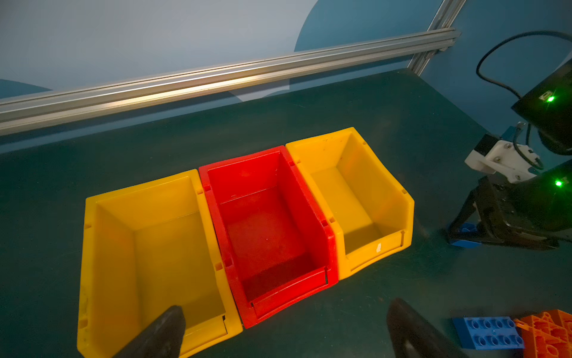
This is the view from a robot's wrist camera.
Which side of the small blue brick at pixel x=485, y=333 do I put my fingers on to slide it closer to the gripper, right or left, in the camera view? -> right
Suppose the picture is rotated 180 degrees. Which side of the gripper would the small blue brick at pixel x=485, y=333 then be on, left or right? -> left
